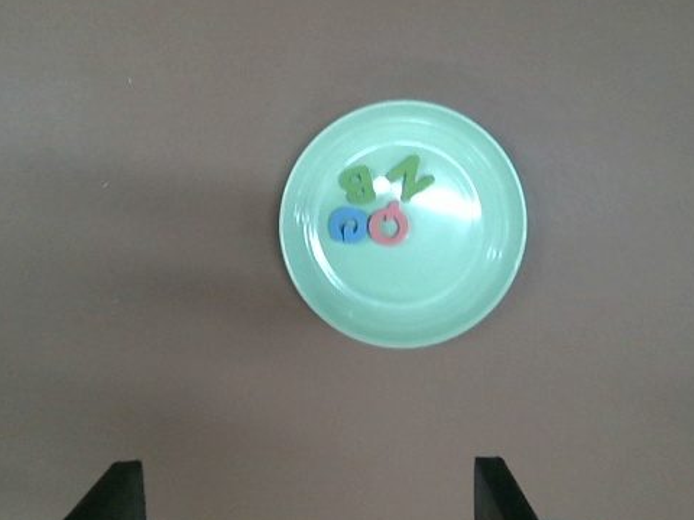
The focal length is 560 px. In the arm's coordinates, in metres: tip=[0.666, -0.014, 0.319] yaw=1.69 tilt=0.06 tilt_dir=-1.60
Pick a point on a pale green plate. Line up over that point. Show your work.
Pale green plate: at (395, 168)
Where the gripper would land: (352, 295)
Error right in the image ≈ 0.037 m
Error up in the image ≈ 0.105 m
Image right, in the arm's axes = (cos(yaw), sin(yaw)) = (cos(1.69), sin(1.69)) = (-0.119, 0.993)
Image up, in the arm's axes = (-sin(yaw), cos(yaw)) = (-0.993, -0.119)
Move = error right × image right + error up × image up = 0.037 × (-0.119, 0.993) + 0.105 × (-0.993, -0.119) = (-0.109, 0.024) m
New position = tip + move = (0.666, -0.014) + (-0.109, 0.024) = (0.557, 0.010) m
Length of the move = √((-0.109)² + 0.024²) = 0.112 m
Lined up to begin with (within 0.02 m)? 0.112 ≥ 0.02, so no
